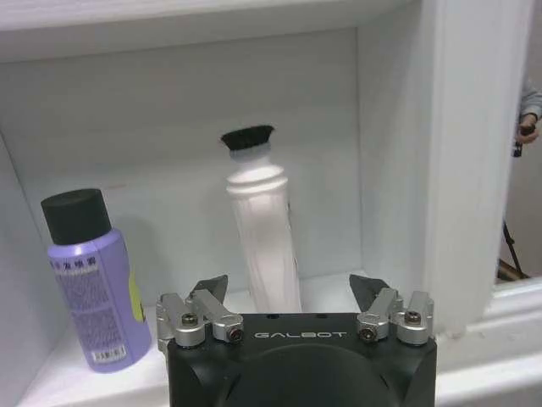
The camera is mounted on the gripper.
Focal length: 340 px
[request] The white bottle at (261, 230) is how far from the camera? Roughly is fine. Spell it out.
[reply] two hundred eight millimetres
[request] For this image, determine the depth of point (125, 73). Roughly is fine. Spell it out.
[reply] two hundred thirty-six millimetres
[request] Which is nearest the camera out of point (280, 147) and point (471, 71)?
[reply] point (471, 71)
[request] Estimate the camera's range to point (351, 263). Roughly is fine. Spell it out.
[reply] three hundred thirteen millimetres
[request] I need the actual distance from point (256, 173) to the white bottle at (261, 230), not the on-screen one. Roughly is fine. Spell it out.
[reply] thirty-five millimetres
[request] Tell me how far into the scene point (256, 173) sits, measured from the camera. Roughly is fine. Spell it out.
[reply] two hundred millimetres
